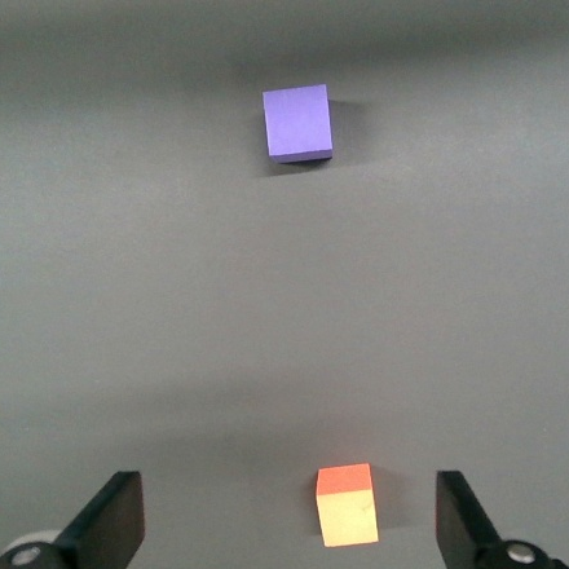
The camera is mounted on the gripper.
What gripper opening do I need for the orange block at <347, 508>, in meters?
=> 0.063
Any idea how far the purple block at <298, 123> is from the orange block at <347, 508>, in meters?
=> 0.403
